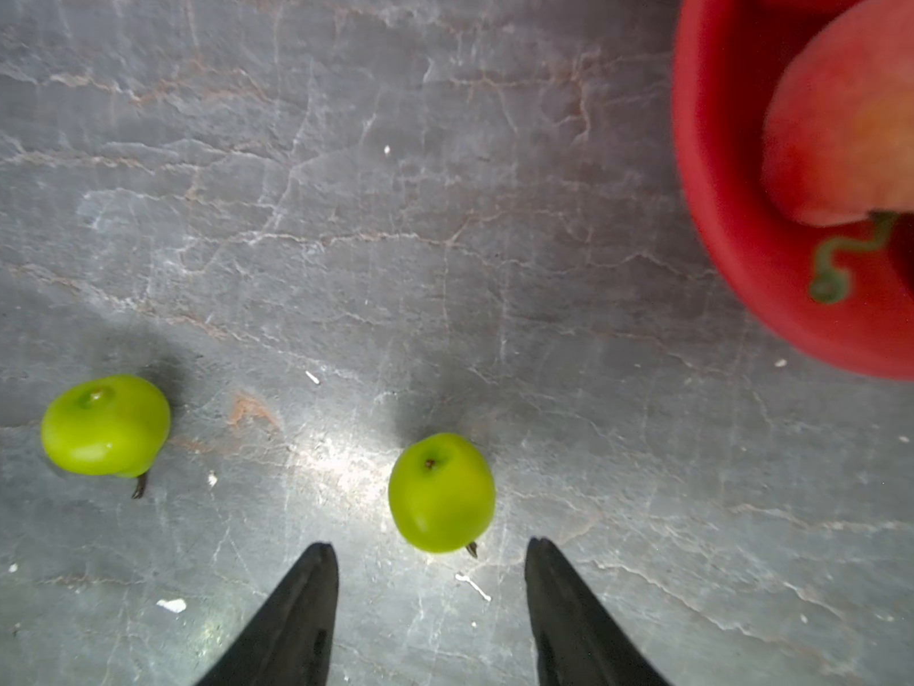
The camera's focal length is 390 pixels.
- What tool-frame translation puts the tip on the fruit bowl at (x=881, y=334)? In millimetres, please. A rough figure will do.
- 88 mm to the right, 55 mm up, 4 mm forward
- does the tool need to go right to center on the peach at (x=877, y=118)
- yes
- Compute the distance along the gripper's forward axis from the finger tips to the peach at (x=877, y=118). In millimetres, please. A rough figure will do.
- 18 mm
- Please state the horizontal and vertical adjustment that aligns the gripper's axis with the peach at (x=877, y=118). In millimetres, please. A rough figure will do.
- 84 mm to the right, 90 mm up
